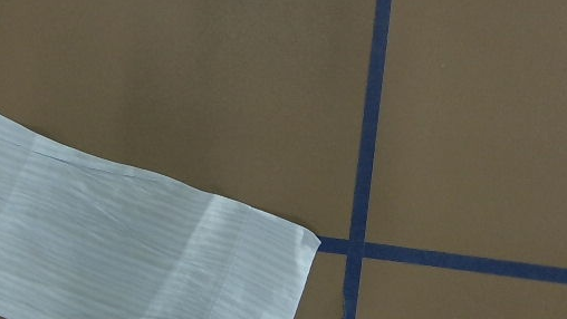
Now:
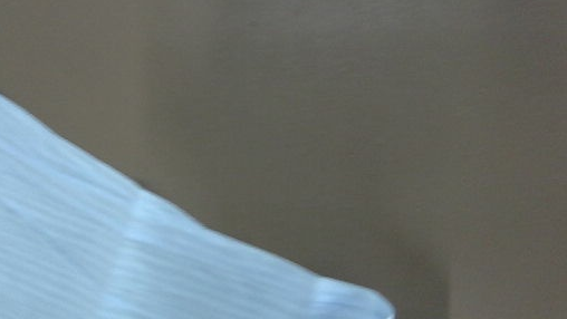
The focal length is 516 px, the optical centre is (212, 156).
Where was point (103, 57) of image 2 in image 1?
out of view
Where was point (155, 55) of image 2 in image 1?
out of view
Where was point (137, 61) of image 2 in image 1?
out of view
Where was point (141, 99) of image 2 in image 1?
out of view
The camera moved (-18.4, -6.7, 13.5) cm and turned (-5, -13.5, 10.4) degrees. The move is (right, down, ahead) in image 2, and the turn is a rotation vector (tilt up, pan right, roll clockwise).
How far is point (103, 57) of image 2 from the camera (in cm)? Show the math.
In image 1: out of view, so can't triangulate
Depth ≈ 27.7 cm
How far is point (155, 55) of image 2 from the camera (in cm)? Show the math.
In image 1: out of view, so can't triangulate
Depth ≈ 26.9 cm
